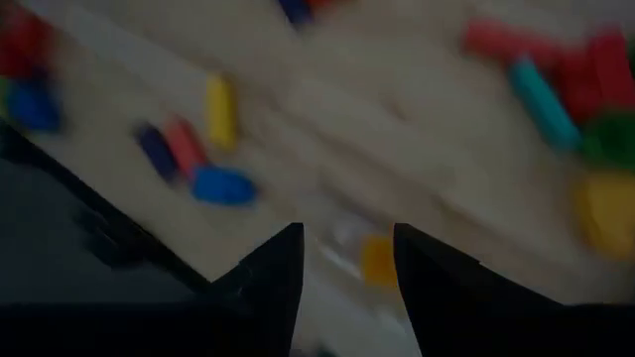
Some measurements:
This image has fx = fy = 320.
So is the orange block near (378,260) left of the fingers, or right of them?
Right

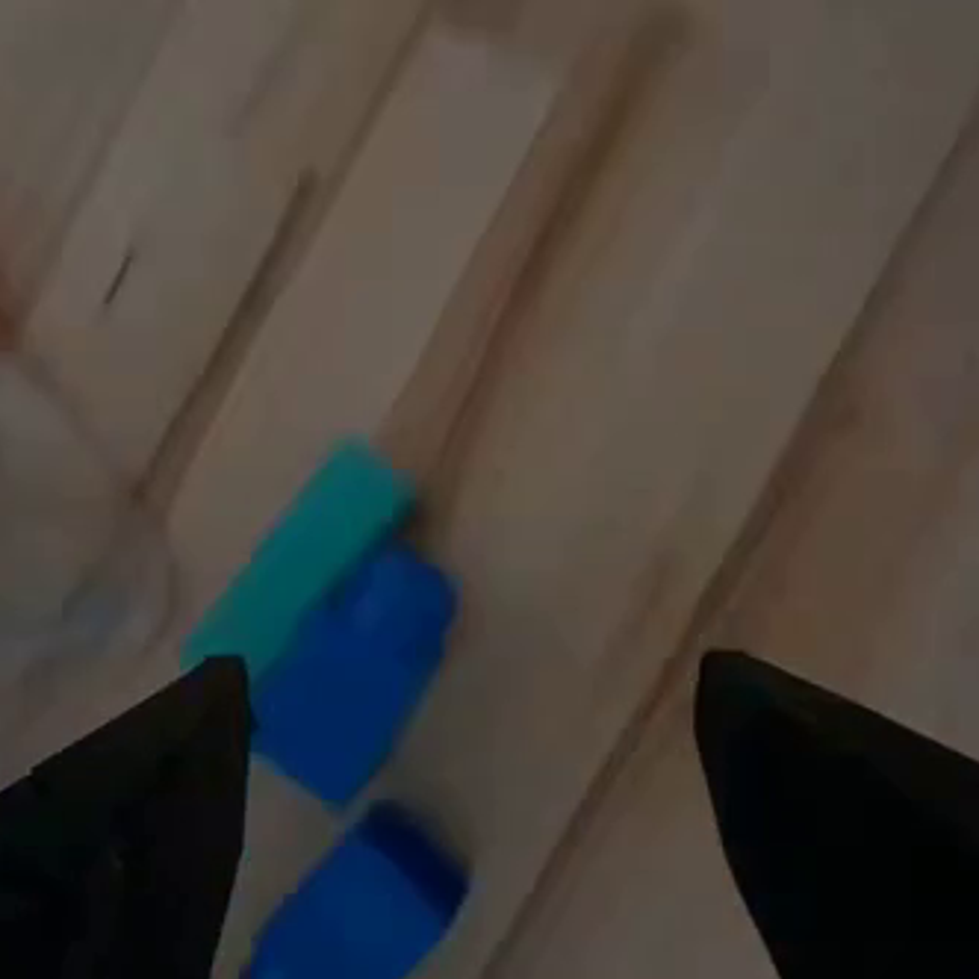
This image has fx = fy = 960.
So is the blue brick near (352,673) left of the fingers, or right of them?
Left

